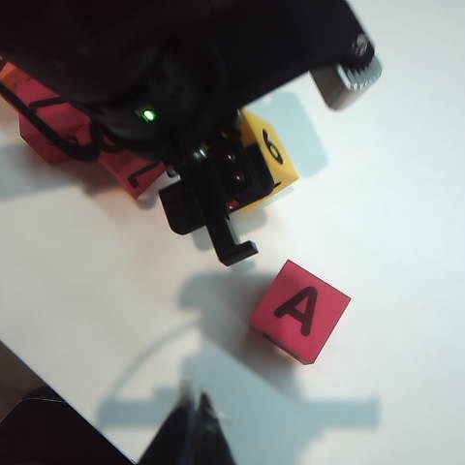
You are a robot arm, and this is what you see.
What direction, left or right, puts the gripper in line with the block at (299, 312)?
Answer: right
how far ahead of the gripper tips is the block at (299, 312) along its axis
In millimeters, please. Roughly is fine. Spell it out.
Answer: one hundred sixty-two millimetres
